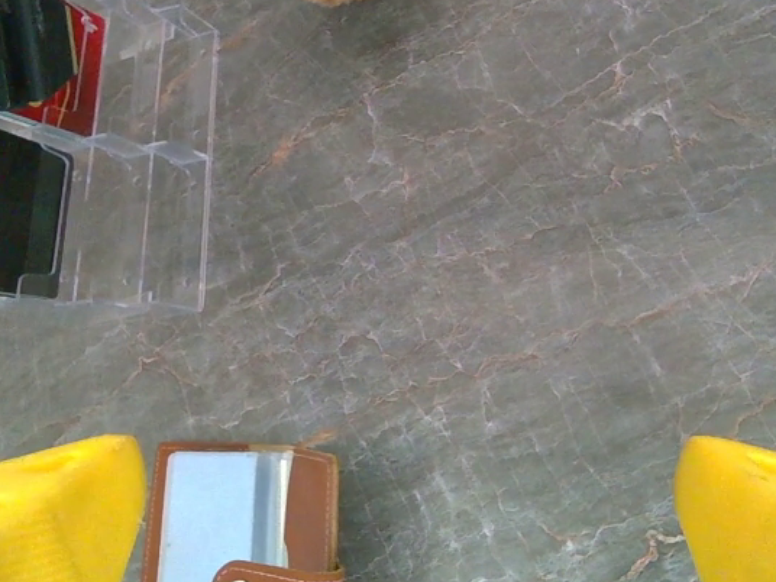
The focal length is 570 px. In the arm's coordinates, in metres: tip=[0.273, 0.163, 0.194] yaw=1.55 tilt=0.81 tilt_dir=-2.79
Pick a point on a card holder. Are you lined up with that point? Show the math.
Card holder: at (310, 578)
Where the gripper would land if it went straight down: (554, 434)
Gap right in the picture: about -0.082 m
Gap up in the picture: about -0.050 m
Picture right, in the arm's axes = (cos(yaw), sin(yaw)) = (cos(1.55), sin(1.55)) = (0.021, 1.000)
Picture up, in the arm's axes = (-sin(yaw), cos(yaw)) = (-1.000, 0.021)
Move = gap right * picture right + gap up * picture up = -0.082 * (0.021, 1.000) + (-0.050) * (-1.000, 0.021) = (0.048, -0.083) m
Target = tip + move = (0.273, 0.163) + (0.048, -0.083) = (0.321, 0.080) m
Length of the move = sqrt(0.048^2 + (-0.083)^2) = 0.096 m
Lined up (within 0.02 m)? 0.096 >= 0.02, so no
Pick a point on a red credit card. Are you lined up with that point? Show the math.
Red credit card: at (70, 110)
Where the gripper would land if it went straight down: (554, 434)
Gap right in the picture: about -0.253 m
Gap up in the picture: about 0.179 m
Picture right, in the arm's axes = (cos(yaw), sin(yaw)) = (cos(1.55), sin(1.55)) = (0.021, 1.000)
Picture up, in the arm's axes = (-sin(yaw), cos(yaw)) = (-1.000, 0.021)
Move = gap right * picture right + gap up * picture up = -0.253 * (0.021, 1.000) + 0.179 * (-1.000, 0.021) = (-0.184, -0.249) m
Target = tip + move = (0.273, 0.163) + (-0.184, -0.249) = (0.089, -0.086) m
Length of the move = sqrt((-0.184)^2 + (-0.249)^2) = 0.310 m
Lined up (within 0.02 m)? 0.310 >= 0.02, so no
